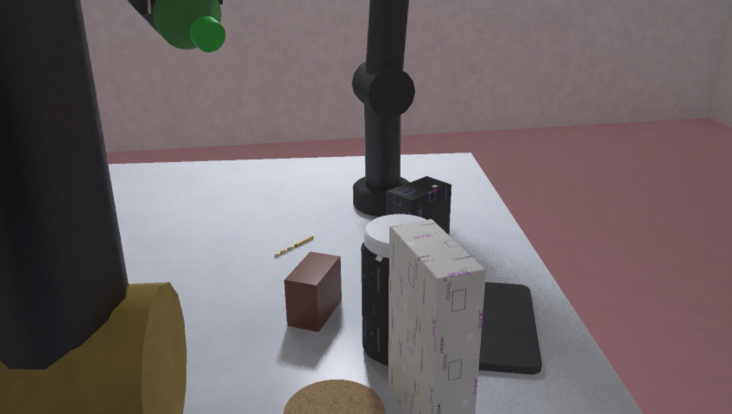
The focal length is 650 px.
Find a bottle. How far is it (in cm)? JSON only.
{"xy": [187, 23], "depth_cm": 60.1}
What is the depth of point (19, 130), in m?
0.267
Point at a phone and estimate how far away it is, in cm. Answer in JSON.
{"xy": [508, 330], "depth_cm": 66.9}
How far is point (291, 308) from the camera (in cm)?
68.3
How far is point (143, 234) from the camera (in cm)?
90.1
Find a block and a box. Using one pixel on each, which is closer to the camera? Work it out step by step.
Block: at (312, 291), depth ≈ 66.5 cm
Box: at (433, 320), depth ≈ 47.5 cm
Comparison: 47.5 < 66.5
Closer to the camera: box
